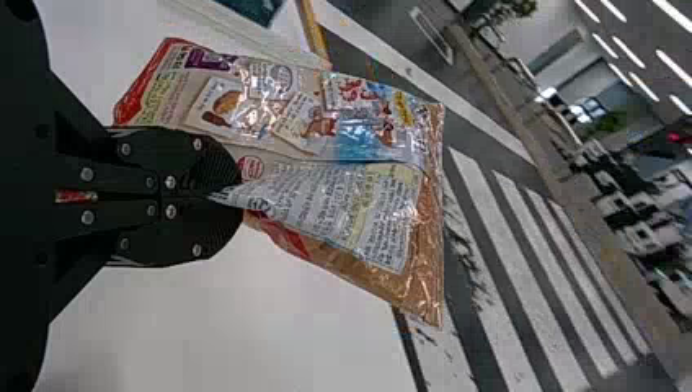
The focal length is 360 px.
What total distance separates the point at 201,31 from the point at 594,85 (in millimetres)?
14725

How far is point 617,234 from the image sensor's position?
7443mm

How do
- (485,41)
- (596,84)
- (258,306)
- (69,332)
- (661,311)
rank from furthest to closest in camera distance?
(596,84), (485,41), (661,311), (258,306), (69,332)

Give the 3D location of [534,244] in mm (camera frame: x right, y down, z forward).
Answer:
(1932, 525, 3727)

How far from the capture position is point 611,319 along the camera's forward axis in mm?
4159

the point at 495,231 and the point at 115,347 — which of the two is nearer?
the point at 115,347

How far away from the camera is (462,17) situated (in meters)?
8.090

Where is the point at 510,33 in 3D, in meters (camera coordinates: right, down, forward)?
(4.987, -5.071, 11.083)

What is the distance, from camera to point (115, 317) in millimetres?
304

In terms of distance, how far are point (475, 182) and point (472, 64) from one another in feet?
15.458

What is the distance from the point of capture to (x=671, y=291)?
22.177 ft

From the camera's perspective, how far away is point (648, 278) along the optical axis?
23.076ft

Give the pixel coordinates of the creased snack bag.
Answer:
[327,123]

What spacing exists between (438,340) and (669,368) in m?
4.922

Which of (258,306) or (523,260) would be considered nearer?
(258,306)

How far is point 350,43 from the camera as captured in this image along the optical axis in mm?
3212

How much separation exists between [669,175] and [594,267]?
6731 mm

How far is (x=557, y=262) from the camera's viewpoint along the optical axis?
394.2 centimetres
